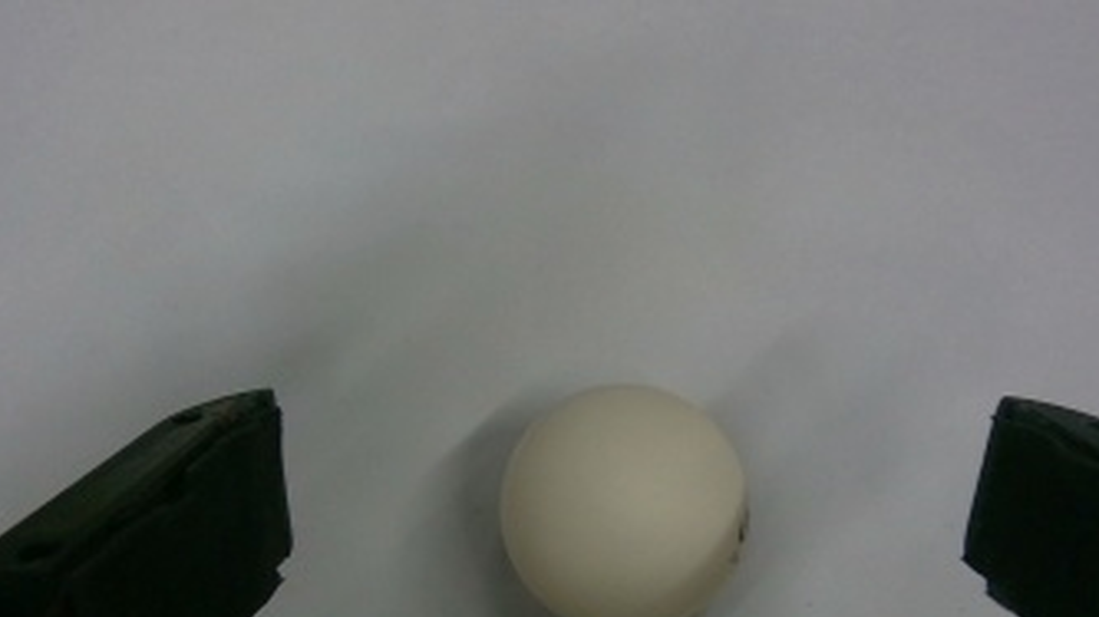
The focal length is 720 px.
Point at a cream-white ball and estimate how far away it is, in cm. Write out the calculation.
Position in the image: (622, 506)
Opposite edges: (499, 511), (747, 511)
Apparent size = 747 - 499 = 248 px
Physical size: about 3.8 cm
Depth = focal length * physical size / apparent size = 720 * 3.8 / 248 = 11.0 cm
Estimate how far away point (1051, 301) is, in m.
0.160
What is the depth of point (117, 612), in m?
0.062
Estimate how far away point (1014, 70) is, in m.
0.179
